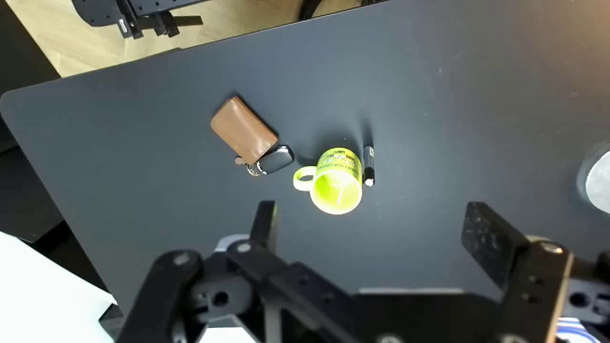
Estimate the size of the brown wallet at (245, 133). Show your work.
True size ≈ 11.1 cm
Opposite edges: (220, 108), (264, 152)
Apparent size = √((264 - 220)² + (152 - 108)²) = 62 px
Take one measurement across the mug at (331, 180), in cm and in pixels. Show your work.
True size ≈ 10.5 cm
Opposite edges: (318, 160), (351, 210)
Apparent size = √((351 - 318)² + (210 - 160)²) = 60 px
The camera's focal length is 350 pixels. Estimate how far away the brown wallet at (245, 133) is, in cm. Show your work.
Depth = focal length · true size / apparent size = 350 · 11.1 / 62 = 62.7 cm
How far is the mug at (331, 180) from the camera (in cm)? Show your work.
Depth = focal length · true size / apparent size = 350 · 10.5 / 60 = 61.2 cm
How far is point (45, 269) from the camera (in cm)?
122.2
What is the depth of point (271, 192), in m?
0.718
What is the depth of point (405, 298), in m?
0.095
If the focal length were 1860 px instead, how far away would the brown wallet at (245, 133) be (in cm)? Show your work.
Depth = focal length · true size / apparent size = 1860 · 11.1 / 62 = 333.0 cm
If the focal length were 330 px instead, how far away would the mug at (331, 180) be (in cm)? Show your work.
Depth = focal length · true size / apparent size = 330 · 10.5 / 60 = 57.8 cm
